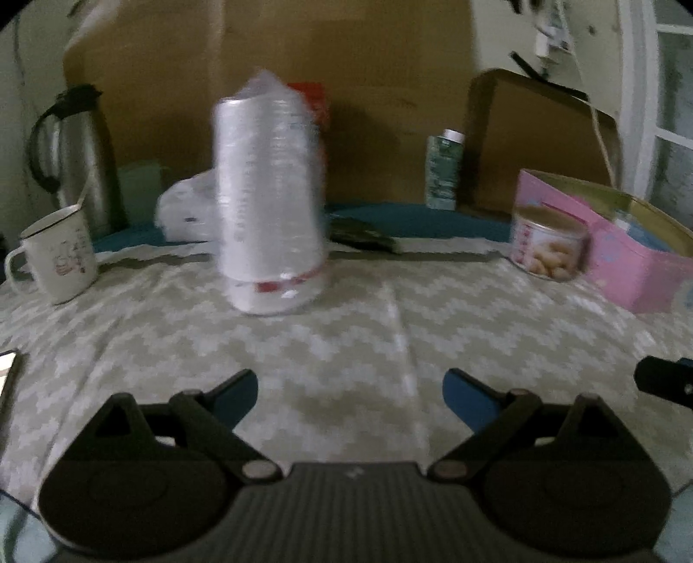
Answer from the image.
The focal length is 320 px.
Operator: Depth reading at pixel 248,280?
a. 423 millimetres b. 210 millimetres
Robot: b. 210 millimetres
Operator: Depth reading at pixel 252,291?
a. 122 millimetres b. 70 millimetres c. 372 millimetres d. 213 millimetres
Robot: d. 213 millimetres
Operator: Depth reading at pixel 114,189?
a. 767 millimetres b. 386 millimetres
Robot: b. 386 millimetres
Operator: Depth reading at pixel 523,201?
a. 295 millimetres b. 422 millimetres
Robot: b. 422 millimetres
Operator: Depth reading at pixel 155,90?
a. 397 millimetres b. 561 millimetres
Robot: a. 397 millimetres
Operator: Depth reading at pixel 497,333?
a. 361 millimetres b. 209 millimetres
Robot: b. 209 millimetres
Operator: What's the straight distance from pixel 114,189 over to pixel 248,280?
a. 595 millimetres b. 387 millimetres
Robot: b. 387 millimetres
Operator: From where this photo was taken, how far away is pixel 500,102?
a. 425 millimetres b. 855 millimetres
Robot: a. 425 millimetres
